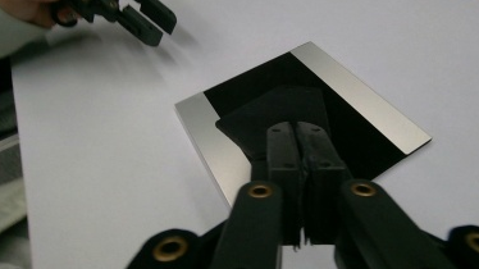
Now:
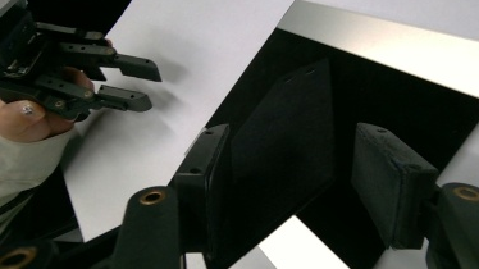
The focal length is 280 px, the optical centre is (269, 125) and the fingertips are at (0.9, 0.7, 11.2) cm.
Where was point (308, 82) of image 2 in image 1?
[305, 95]
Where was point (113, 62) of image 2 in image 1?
out of view
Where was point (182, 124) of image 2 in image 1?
[179, 81]
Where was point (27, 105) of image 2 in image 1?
out of view
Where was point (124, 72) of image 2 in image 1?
[143, 9]
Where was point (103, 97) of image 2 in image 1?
[123, 15]
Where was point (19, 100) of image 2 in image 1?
out of view
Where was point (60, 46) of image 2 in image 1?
out of view
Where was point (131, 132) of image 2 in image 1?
[117, 63]
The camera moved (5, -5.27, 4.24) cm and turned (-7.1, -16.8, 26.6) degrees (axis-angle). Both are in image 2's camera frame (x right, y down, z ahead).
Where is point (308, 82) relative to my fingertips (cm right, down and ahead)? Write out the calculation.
Same point in image 1: (305, 95)
Lens distortion: small
Without the rotation = (305, 95) rotated by (7.1, 16.8, -26.6) degrees = (365, 22)
Parallax in y = 22 − 82 = -60 px
Pixels from centre = 22 − 125 = -103 px
Depth = (focal length × move down − pixels from centre × move ahead) ÷ parallax = (280 × (-5.27) − (-103) × 4.24) ÷ (-60) = (-1475.6 − (-436.72)) ÷ (-60) = -1038.88 ÷ (-60) = 17.3 cm
Right of the camera = (x − centre x) × depth ÷ focal length = (308 − 269) × 17.3 ÷ 280 = 2.4 cm
Down from the camera = (y − centre y) × depth ÷ focal length = (82 − 125) × 17.3 ÷ 280 = -2.7 cm
Offset = (right, down, depth) − fingertips = (2.4, -2.7, 17.3) − (0.9, 0.7, 11.2) = (1.5, -3.4, 6.1) cm
Between the fingers? no
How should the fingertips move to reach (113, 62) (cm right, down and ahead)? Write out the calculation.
Same point in image 1: out of view, so can't triangulate
Depth by eye ≈ 26.5 cm
Right of the camera ≈ -15.0 cm
Down from the camera ≈ -6.0 cm
Offset = (right, down, depth) − fingertips = (-15.0, -6.0, 26.5) − (0.9, 0.7, 11.2) = (-15.9, -6.7, 15.3) cm
Between the fingers? no
